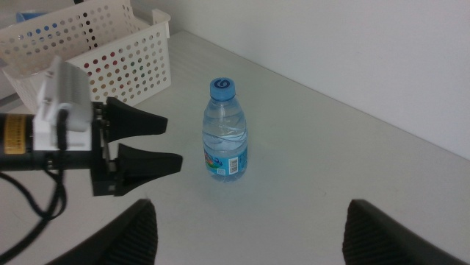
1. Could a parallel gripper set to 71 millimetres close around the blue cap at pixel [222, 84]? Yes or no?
yes
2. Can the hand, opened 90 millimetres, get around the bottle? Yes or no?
yes
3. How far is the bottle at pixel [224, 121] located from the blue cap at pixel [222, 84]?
48 millimetres
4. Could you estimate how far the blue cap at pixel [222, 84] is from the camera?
422 millimetres
